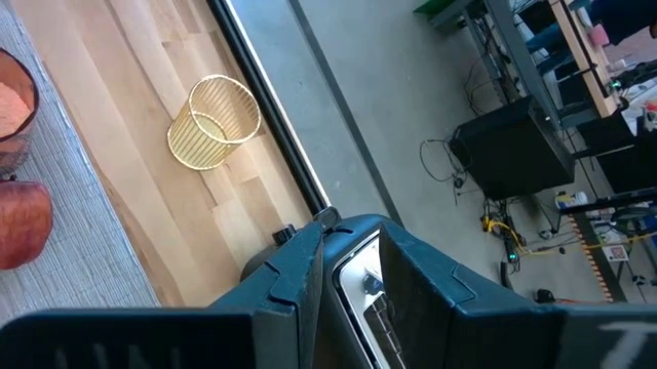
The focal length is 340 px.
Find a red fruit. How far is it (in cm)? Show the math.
Pixel: (26, 205)
Endpoints: (26, 181), (26, 262)
Size in the image = 262 - 181 = 81 px
Physical size ≈ 6.8 cm
Distance from the camera = focal length × physical size / size in the image = 340 × 6.8 / 81 = 28.5 cm
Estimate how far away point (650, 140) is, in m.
2.35
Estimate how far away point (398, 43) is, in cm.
235.4
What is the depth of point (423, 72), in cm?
244.1
